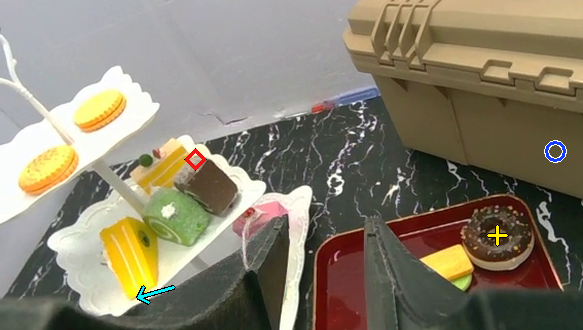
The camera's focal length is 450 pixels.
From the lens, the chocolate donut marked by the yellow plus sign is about 423 mm away.
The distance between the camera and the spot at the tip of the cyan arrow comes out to 423 mm.
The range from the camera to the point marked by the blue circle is 397 mm.
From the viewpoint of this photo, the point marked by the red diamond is 443 mm away.
